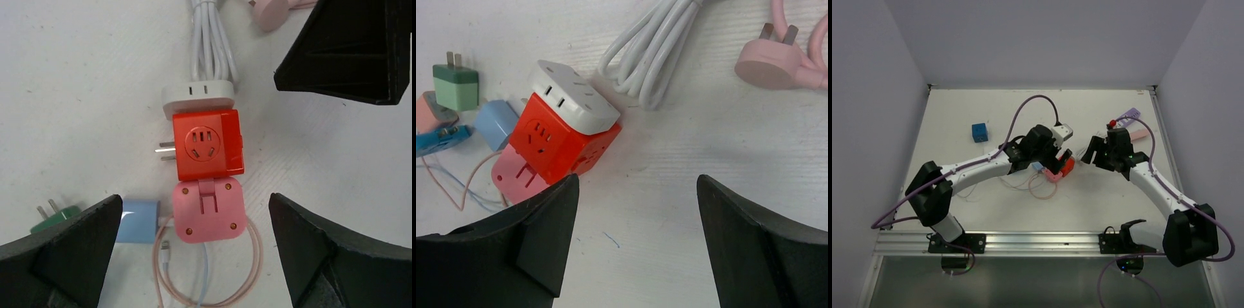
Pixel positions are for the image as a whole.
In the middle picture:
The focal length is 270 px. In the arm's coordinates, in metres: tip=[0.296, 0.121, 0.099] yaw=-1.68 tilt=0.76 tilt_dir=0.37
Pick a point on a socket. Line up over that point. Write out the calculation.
Socket: pixel (559, 144)
Where the gripper would land: (681, 148)
Offset right in the picture ≈ -0.077 m
Offset up in the picture ≈ 0.009 m
Picture right, in the arm's axes = (cos(yaw), sin(yaw)) = (cos(-1.68), sin(-1.68)) = (-0.109, -0.994)
Picture up, in the arm's axes = (-sin(yaw), cos(yaw)) = (0.994, -0.109)
Move = offset right × picture right + offset up × picture up = -0.077 × (-0.109, -0.994) + 0.009 × (0.994, -0.109) = (0.017, 0.076) m
New position = tip + move = (0.296, 0.121) + (0.017, 0.076) = (0.313, 0.197) m
Length of the move = √(0.017² + 0.076²) = 0.078 m
Lined up before the move (within 0.02 m)? 0.078 ≥ 0.02, so no
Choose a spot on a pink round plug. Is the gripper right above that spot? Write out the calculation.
Pink round plug: pixel (768, 66)
Where the gripper would land: (681, 148)
Offset right in the picture ≈ 0.062 m
Offset up in the picture ≈ 0.062 m
Picture right, in the arm's axes = (cos(yaw), sin(yaw)) = (cos(-1.68), sin(-1.68)) = (-0.109, -0.994)
Picture up, in the arm's axes = (-sin(yaw), cos(yaw)) = (0.994, -0.109)
Move = offset right × picture right + offset up × picture up = 0.062 × (-0.109, -0.994) + 0.062 × (0.994, -0.109) = (0.055, -0.068) m
New position = tip + move = (0.296, 0.121) + (0.055, -0.068) = (0.351, 0.053) m
Length of the move = √(0.055² + (-0.068)²) = 0.087 m
Lined up (within 0.02 m)? 0.087 ≥ 0.02, so no
